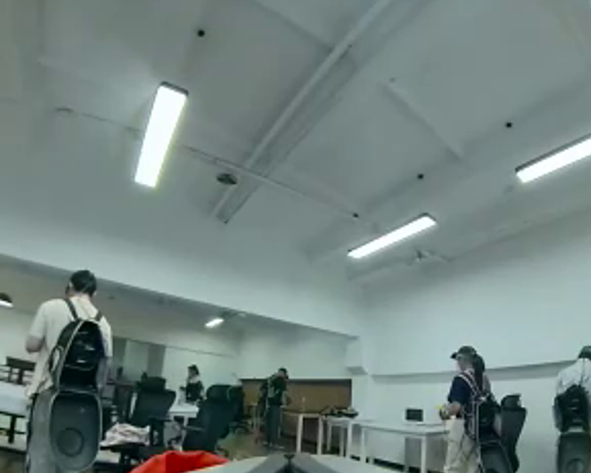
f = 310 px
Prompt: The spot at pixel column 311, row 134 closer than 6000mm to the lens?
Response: yep

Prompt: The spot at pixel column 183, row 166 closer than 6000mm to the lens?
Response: yep

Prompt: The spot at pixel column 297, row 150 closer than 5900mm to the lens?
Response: yep

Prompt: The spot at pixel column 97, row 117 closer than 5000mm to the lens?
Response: yep

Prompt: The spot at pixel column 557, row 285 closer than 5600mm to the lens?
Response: yep

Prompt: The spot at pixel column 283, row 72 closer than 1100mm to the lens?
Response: nope

